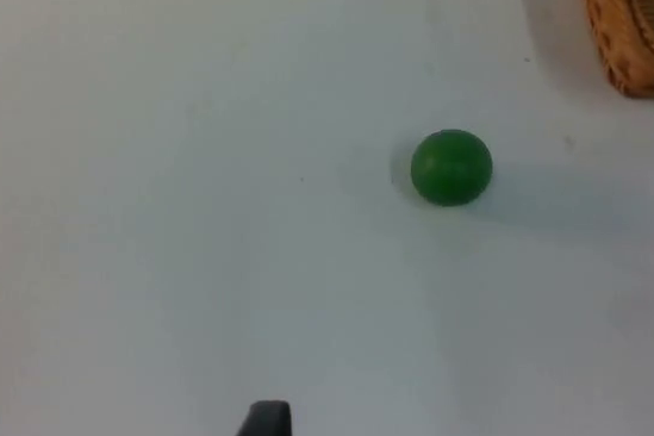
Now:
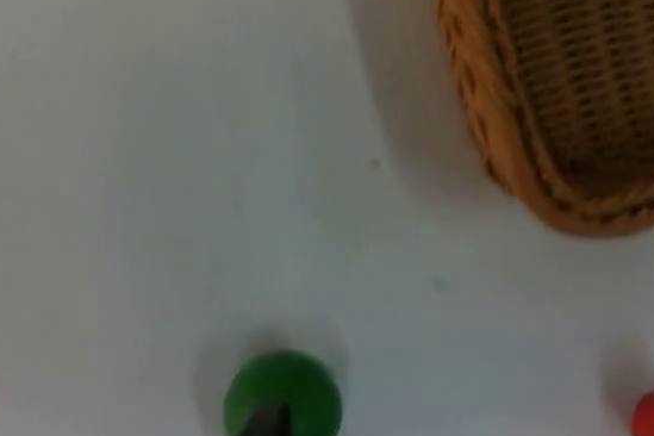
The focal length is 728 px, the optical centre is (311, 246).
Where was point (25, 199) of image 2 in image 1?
[290, 44]
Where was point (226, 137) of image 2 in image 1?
[419, 31]
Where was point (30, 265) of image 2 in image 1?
[287, 80]
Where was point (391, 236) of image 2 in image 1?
[527, 110]
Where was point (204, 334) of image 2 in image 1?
[390, 142]
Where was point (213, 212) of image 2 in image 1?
[405, 73]
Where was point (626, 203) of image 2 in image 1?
out of view
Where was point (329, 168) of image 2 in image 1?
[487, 61]
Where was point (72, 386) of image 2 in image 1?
[302, 153]
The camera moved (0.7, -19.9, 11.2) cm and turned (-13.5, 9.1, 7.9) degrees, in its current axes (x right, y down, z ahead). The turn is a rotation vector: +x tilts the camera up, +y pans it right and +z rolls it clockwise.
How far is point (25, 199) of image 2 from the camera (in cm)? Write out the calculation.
Match in image 1: (290, 44)
Lens distortion: small
With the camera's turn undone = (290, 44) rotated by (13.5, -9.1, -7.9) degrees = (120, -150)
Parallax in y = -150 - 199 = -349 px
Pixels from centre = -150 - 246 = -396 px
Depth = (focal length × move down - pixels from centre × move ahead) / parallax = (728 × (-19.9) - (-396) × 11.2) / (-349) = (-14487.2 - (-4435.2)) / (-349) = -10052 / (-349) = 28.8 cm
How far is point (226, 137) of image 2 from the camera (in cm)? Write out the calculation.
Match in image 1: (419, 31)
Lens distortion: small
With the camera's turn undone = (419, 31) rotated by (13.5, -9.1, -7.9) degrees = (262, -177)
Parallax in y = -177 - 137 = -314 px
Pixels from centre = -177 - 246 = -423 px
Depth = (focal length × move down - pixels from centre × move ahead) / parallax = (728 × (-19.9) - (-423) × 11.2) / (-314) = (-14487.2 - (-4737.6)) / (-314) = -9749.6 / (-314) = 31.0 cm
